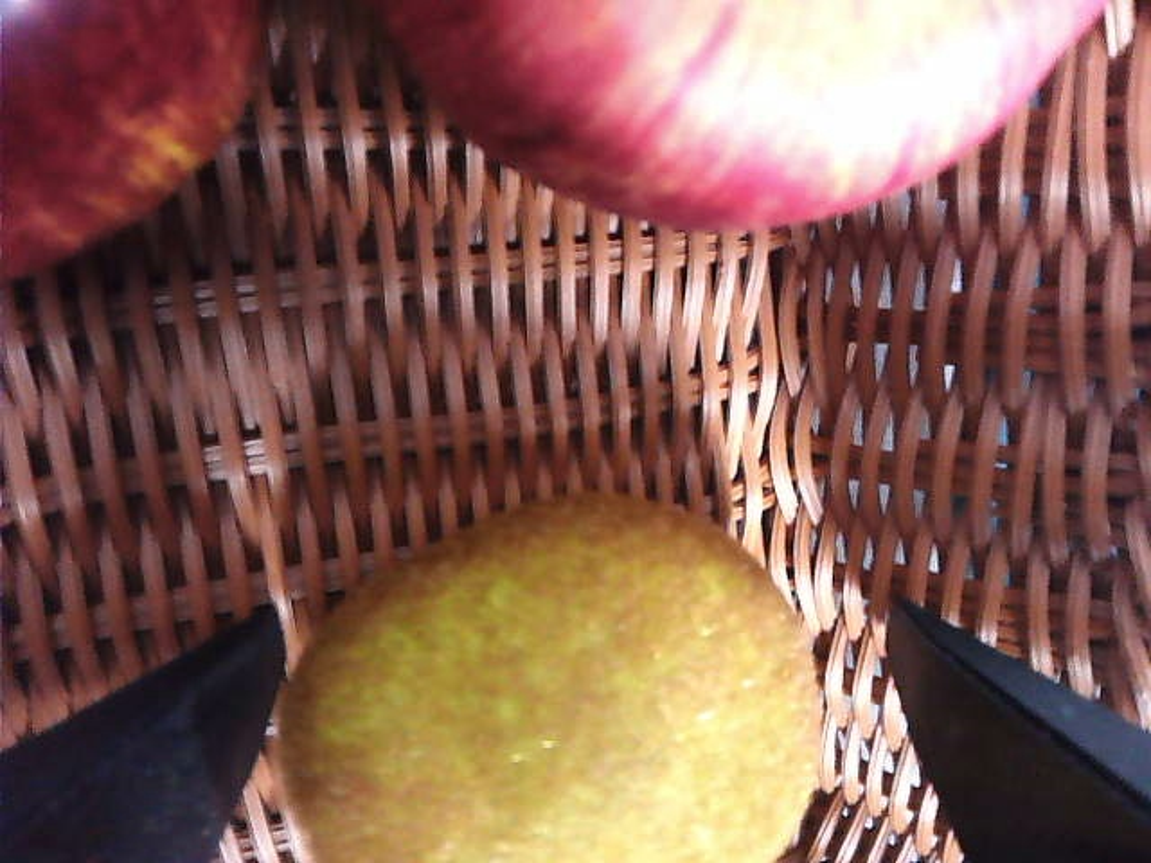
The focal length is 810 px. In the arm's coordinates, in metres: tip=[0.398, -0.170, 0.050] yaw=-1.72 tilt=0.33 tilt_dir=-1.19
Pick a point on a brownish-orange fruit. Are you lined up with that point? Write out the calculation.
Brownish-orange fruit: pixel (549, 691)
Going straight down, the gripper lands at: (595, 628)
Offset right in the image ~ -0.012 m
Offset up in the image ~ 0.003 m
Image right, in the arm's axes = (cos(yaw), sin(yaw)) = (cos(-1.72), sin(-1.72)) = (-0.149, -0.989)
Image up, in the arm's axes = (-sin(yaw), cos(yaw)) = (0.989, -0.149)
Move = offset right * image right + offset up * image up = -0.012 * (-0.149, -0.989) + 0.003 * (0.989, -0.149) = (0.005, 0.011) m
Target = tip + move = (0.398, -0.170) + (0.005, 0.011) = (0.403, -0.159) m
Distance to move = sqrt(0.005**2 + 0.011**2) = 0.012 m
Lined up (within 0.02 m)? 0.012 < 0.02, so yes
